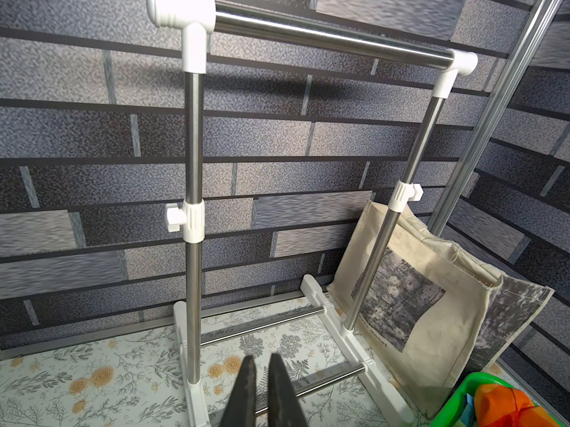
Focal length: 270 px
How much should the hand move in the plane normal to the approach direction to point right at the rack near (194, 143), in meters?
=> left: 0.068, then up: 0.024
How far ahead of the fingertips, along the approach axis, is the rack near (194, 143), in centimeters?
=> 21.9
